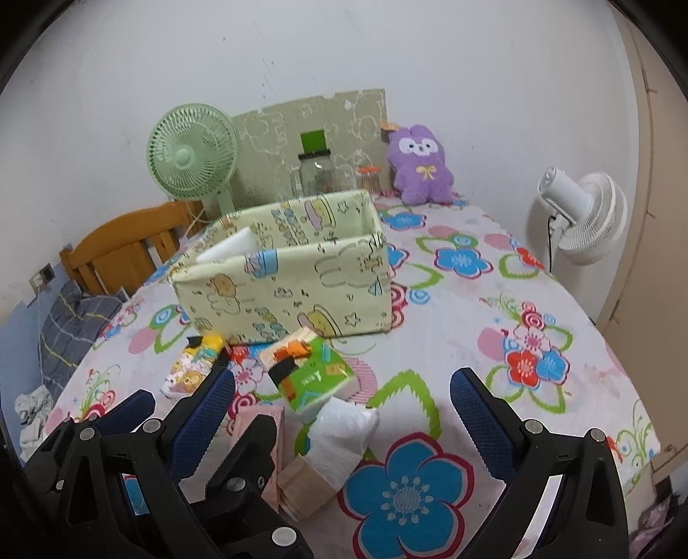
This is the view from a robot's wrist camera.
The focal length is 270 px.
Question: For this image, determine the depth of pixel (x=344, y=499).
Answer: Approximately 5.1 inches.

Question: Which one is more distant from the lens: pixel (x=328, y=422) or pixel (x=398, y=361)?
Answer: Pixel (x=398, y=361).

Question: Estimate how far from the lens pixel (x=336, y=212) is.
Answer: Approximately 12.6 inches.

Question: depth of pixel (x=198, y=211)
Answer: Approximately 26.5 inches.

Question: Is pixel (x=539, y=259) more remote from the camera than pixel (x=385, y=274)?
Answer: Yes.

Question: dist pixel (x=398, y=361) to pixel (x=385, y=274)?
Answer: Approximately 2.9 inches.

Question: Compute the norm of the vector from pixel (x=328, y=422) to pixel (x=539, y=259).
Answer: Approximately 37.4 inches.

